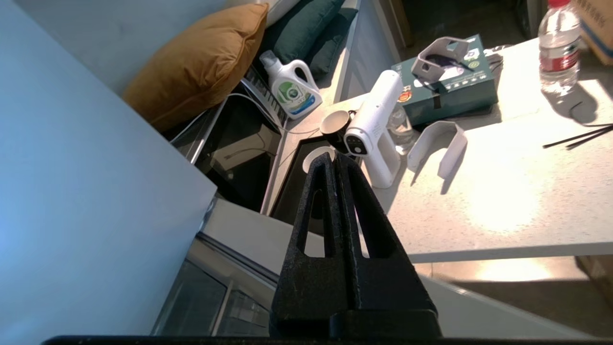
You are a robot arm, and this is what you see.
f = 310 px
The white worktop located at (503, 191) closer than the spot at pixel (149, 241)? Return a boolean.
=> False
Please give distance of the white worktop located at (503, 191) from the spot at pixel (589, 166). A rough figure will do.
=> That's roughly 6 inches.
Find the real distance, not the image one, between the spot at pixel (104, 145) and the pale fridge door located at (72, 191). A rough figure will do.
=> It comes to 2 inches.
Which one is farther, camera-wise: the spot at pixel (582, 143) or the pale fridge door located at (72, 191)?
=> I think the spot at pixel (582, 143).
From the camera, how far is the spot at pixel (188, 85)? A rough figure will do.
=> Maybe 28 inches.
